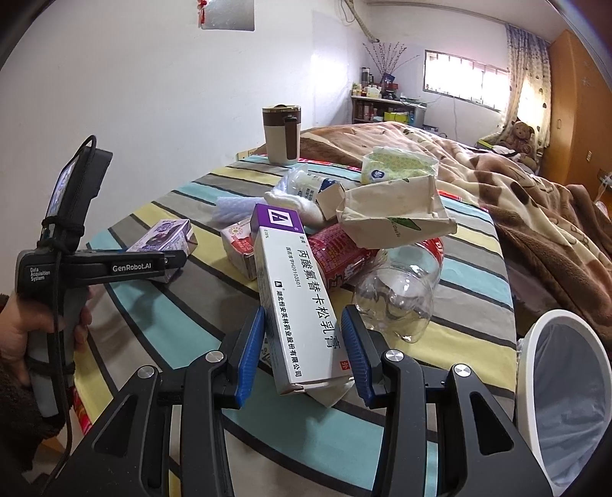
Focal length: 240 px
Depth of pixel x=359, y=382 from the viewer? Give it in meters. Roughly 0.076 m from the viewpoint.
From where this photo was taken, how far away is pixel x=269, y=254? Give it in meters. I'd estimate 0.130 m.
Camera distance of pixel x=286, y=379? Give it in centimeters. About 8.7 cm from the camera.
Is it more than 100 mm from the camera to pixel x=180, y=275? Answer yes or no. Yes
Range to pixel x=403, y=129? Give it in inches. Estimated at 48.2 in.
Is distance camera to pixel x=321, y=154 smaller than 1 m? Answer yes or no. Yes
